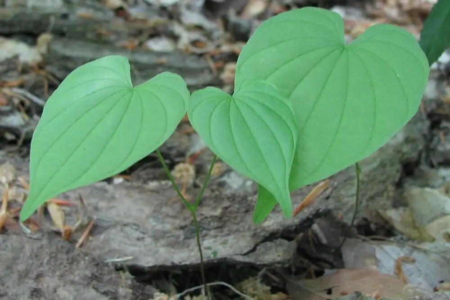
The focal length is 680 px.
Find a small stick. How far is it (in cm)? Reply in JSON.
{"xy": [312, 196], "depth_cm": 36.3}
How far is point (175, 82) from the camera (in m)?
0.28
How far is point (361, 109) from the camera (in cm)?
28.9
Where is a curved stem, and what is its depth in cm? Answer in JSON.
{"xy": [192, 210], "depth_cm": 31.3}
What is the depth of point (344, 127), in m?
0.29
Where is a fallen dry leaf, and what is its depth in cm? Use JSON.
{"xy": [347, 285], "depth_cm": 34.2}
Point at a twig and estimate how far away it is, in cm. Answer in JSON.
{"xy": [29, 96], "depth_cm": 44.5}
